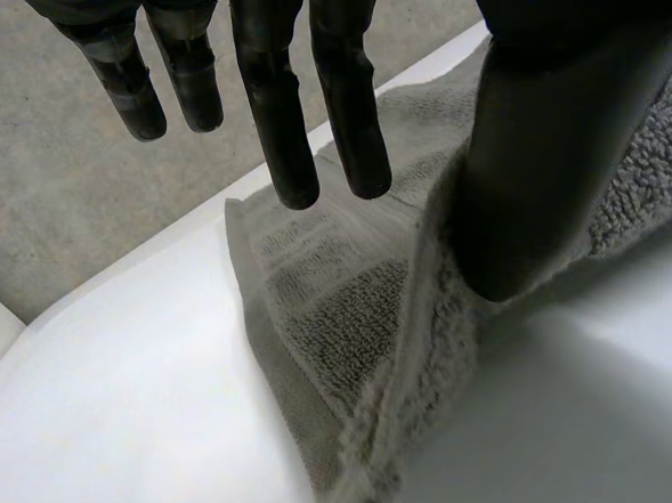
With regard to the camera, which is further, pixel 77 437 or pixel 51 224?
pixel 51 224

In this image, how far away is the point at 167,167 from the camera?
605 mm

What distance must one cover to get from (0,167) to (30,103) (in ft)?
0.291

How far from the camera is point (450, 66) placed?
1.773ft

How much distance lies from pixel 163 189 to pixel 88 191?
0.308 feet

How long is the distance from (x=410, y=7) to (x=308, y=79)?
17.7 centimetres

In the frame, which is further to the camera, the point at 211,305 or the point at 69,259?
the point at 69,259

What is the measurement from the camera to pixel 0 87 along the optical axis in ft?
1.730

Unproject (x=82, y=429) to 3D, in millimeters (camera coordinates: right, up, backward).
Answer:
(-135, -95, -236)

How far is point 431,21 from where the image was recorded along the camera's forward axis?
64.2cm

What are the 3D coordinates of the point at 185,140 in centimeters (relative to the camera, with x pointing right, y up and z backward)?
(-20.2, 14.8, -60.1)

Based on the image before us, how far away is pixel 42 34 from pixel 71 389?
450 mm

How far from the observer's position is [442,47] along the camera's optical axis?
643 millimetres

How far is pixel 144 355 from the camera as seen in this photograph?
26.9cm

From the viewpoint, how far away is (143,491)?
0.550ft

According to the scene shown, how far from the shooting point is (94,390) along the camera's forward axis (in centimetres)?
26.8

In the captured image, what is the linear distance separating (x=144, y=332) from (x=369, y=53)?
1.643 feet

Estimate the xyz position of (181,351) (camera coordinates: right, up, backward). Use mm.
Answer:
(-85, -56, -247)

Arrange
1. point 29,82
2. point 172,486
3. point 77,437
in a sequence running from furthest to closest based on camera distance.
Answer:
point 29,82, point 77,437, point 172,486

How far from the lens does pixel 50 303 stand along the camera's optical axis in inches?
24.19

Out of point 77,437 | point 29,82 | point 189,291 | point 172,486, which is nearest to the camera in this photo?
point 172,486

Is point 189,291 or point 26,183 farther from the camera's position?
point 26,183

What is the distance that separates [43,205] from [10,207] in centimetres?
3.7
